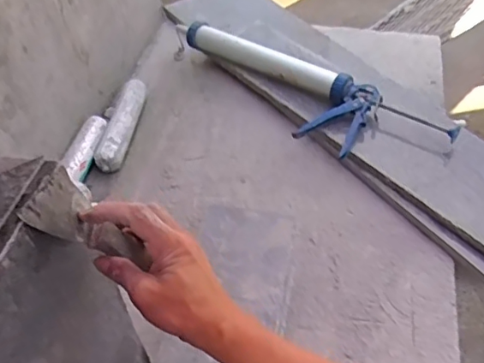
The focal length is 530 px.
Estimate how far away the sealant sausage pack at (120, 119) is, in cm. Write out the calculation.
Edges: (141, 80), (102, 171)
Actual size ≈ 20.6 cm
Apparent size = sqrt((141 - 102)^2 + (171 - 80)^2) = 99 px
Depth = focal length * actual size / apparent size = 530 * 20.6 / 99 = 110.3 cm
